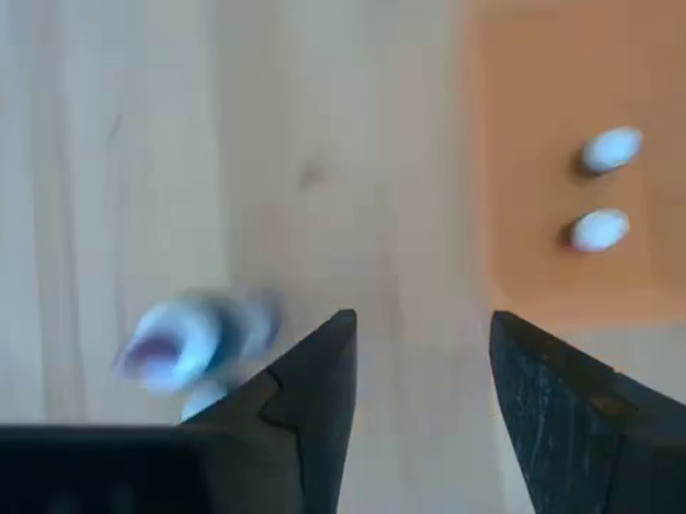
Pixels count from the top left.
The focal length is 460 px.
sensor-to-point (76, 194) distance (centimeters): 28
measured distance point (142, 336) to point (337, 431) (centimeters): 11
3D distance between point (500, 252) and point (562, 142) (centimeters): 7
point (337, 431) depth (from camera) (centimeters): 9
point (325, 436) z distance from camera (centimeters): 8
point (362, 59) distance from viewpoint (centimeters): 27
